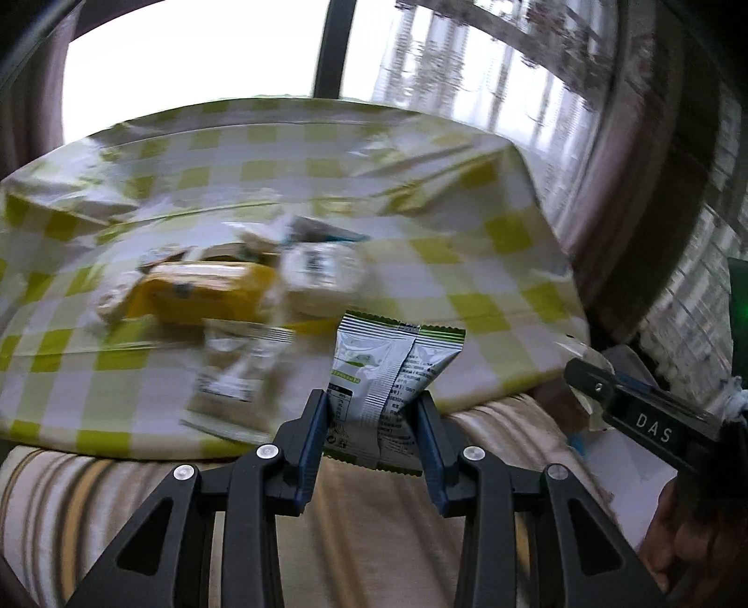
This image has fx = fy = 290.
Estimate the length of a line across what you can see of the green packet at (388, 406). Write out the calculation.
Physical size ≈ 6.1 cm
Opposite edges: (378, 468), (403, 322)
Apparent size = √((403 − 378)² + (468 − 322)²) = 148 px
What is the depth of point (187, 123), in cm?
38.7
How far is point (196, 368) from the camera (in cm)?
18.4
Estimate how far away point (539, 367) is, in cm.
23.9
